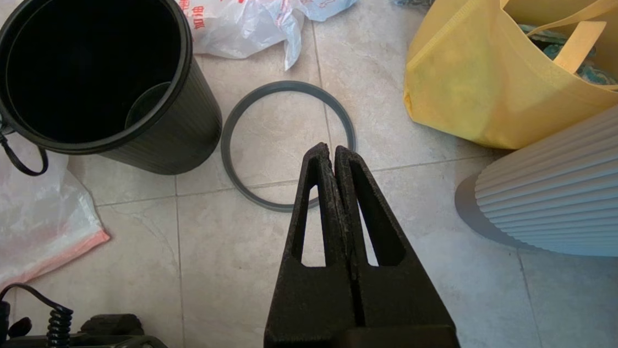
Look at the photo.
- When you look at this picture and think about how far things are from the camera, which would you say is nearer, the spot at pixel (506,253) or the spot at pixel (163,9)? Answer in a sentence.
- In this photo, of the spot at pixel (506,253) and the spot at pixel (163,9), the one closer to the camera is the spot at pixel (163,9).
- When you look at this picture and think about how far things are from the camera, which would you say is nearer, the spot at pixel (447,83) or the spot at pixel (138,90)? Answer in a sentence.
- In this photo, of the spot at pixel (447,83) and the spot at pixel (138,90), the one closer to the camera is the spot at pixel (447,83).
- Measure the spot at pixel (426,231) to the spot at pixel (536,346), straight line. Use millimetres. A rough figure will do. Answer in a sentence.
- The 3D distance between the spot at pixel (426,231) and the spot at pixel (536,346) comes to 266 millimeters.
